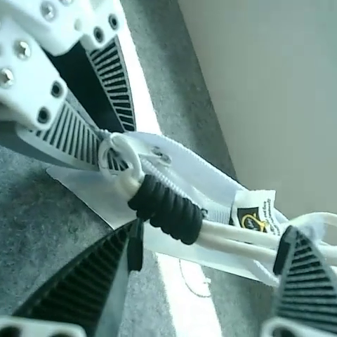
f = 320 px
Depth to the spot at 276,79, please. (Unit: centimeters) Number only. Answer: 51.5
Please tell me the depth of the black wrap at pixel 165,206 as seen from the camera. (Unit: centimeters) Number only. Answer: 12.2
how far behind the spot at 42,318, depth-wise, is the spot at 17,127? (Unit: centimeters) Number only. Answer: 3.8
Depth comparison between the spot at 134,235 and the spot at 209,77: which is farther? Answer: spot at 209,77
